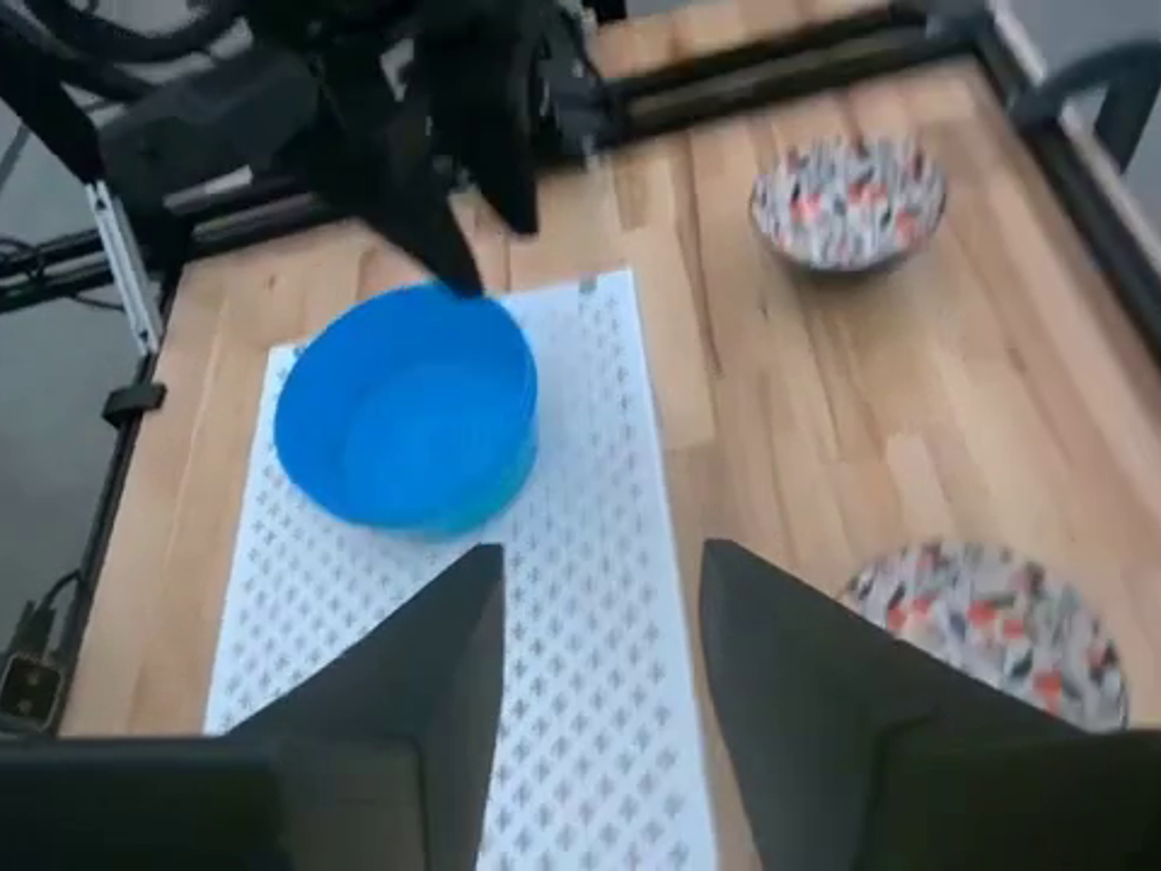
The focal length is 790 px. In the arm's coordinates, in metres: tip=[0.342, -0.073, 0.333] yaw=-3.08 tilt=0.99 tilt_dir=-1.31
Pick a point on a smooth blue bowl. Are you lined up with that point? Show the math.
Smooth blue bowl: at (412, 383)
Spot straight below the gripper: (748, 861)
Error right in the image ≈ -0.129 m
Error up in the image ≈ 0.201 m
Image right, in the arm's axes = (cos(yaw), sin(yaw)) = (cos(-3.08), sin(-3.08)) = (-0.998, -0.062)
Image up, in the arm's axes = (-sin(yaw), cos(yaw)) = (0.062, -0.998)
Move = error right × image right + error up × image up = -0.129 × (-0.998, -0.062) + 0.201 × (0.062, -0.998) = (0.141, -0.193) m
New position = tip + move = (0.342, -0.073) + (0.141, -0.193) = (0.483, -0.266) m
Distance to move = √(0.141² + (-0.193)²) = 0.239 m
Lined up (within 0.02 m)? 0.239 ≥ 0.02, so no
